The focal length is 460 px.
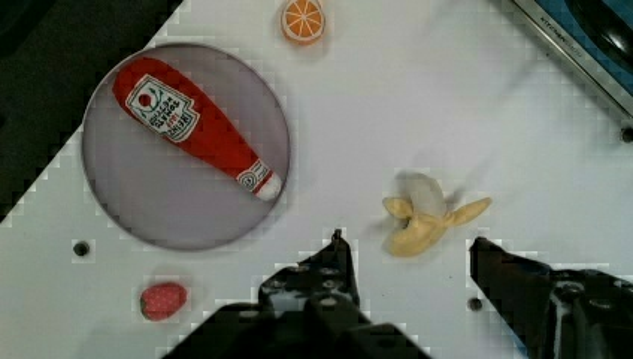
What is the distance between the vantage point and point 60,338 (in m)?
0.551

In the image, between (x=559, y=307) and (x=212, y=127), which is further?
(x=212, y=127)

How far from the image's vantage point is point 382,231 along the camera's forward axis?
55.6cm

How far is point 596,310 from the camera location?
0.109 metres

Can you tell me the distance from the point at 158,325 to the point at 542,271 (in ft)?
1.690

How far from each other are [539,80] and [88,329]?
615mm

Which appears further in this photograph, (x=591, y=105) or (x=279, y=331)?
(x=591, y=105)

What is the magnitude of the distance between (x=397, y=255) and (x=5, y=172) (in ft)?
3.966

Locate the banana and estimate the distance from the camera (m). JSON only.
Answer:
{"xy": [424, 220], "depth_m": 0.539}

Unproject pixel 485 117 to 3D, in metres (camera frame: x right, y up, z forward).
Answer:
(0.194, 0.068, 0.552)

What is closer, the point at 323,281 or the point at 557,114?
the point at 323,281

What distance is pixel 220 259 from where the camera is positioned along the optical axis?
1.814ft

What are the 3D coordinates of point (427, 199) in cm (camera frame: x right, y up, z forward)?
(12.3, -3.0, 54.4)

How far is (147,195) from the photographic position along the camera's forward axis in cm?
53.8

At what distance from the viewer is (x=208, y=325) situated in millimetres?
99

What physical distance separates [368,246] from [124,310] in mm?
301

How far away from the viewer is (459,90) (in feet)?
1.802

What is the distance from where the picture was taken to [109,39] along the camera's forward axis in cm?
126.5
